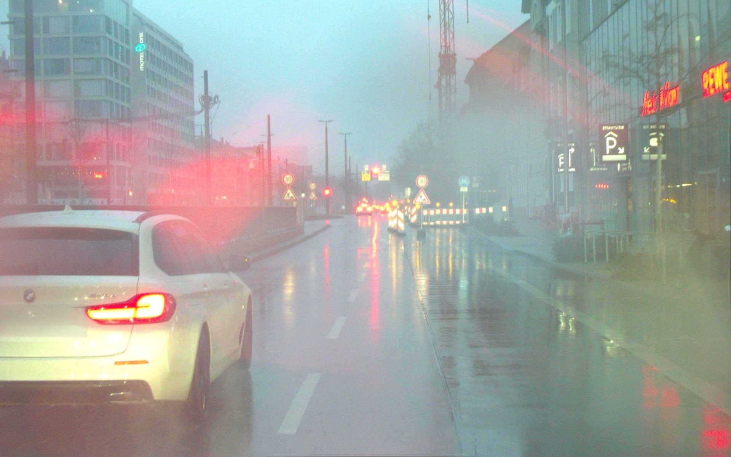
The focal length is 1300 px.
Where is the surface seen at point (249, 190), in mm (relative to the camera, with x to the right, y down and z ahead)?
(-5524, -1599, 63656)

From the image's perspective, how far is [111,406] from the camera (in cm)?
722

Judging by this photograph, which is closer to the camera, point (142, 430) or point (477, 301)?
point (142, 430)

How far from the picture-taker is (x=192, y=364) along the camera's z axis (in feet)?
24.2

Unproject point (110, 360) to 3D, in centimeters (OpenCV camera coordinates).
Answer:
(-141, 76, 727)

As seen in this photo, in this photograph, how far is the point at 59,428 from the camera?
7157 mm

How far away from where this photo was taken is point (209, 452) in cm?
733

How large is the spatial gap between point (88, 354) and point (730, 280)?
16510 millimetres

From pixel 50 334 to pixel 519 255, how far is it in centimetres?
5736

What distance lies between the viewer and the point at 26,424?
23.6 feet

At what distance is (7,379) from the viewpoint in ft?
23.7

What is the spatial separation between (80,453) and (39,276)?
1008mm

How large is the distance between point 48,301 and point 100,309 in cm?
29

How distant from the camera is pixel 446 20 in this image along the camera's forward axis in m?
63.4

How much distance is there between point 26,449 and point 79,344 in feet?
2.09

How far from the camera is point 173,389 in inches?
295

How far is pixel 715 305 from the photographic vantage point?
67.9 ft

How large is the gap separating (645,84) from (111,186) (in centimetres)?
2087

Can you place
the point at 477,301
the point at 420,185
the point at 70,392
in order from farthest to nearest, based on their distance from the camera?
the point at 477,301, the point at 420,185, the point at 70,392

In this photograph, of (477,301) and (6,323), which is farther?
(477,301)

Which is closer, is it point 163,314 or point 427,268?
point 163,314

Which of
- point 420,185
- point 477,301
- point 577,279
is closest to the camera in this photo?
point 577,279

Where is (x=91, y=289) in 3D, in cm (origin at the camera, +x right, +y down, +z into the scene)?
(-153, 37, 735)
